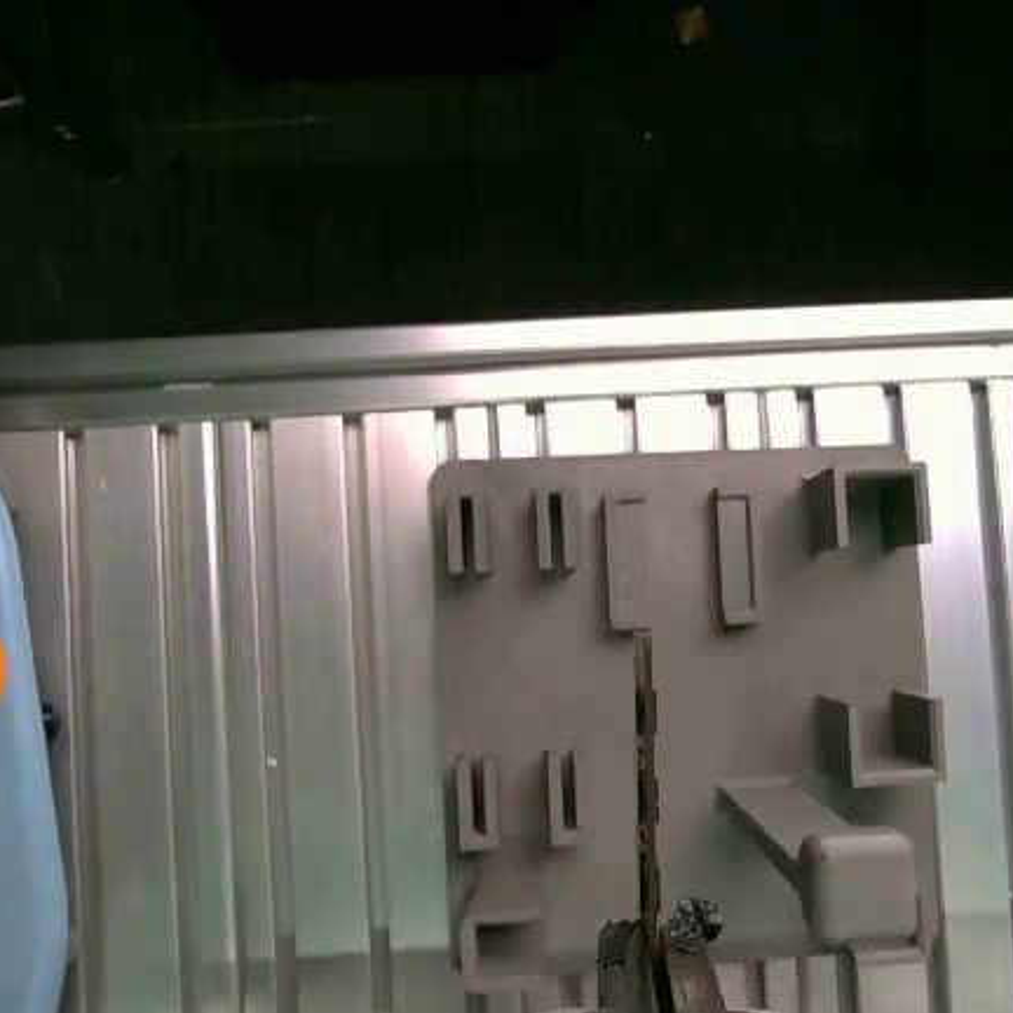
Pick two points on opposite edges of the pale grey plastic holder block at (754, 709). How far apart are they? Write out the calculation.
True span ≈ 20.1 cm
Edge pixels: (441, 728), (935, 699)
Span in the image = √((935 - 441)² + (728 - 699)²) = 495 px
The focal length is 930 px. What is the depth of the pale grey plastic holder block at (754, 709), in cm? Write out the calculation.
Distance = focal length · true span / span in the image = 930 · 20.1 / 495 = 37.8 cm
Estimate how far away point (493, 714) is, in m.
0.392
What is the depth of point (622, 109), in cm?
123.5
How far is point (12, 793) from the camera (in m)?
0.345
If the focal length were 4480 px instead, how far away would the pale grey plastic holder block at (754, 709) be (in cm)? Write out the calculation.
Distance = focal length · true span / span in the image = 4480 · 20.1 / 495 = 181.9 cm
